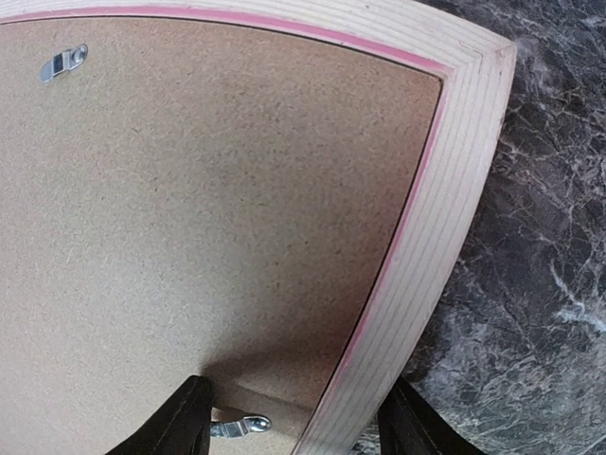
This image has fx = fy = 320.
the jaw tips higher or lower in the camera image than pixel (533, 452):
higher
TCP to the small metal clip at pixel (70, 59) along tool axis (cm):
4.5
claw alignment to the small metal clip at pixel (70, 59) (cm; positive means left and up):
+8.4, +10.5
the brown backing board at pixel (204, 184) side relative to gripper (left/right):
left
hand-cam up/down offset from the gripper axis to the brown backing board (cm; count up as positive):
+6.0
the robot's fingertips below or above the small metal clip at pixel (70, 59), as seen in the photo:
below
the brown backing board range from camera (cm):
8.9
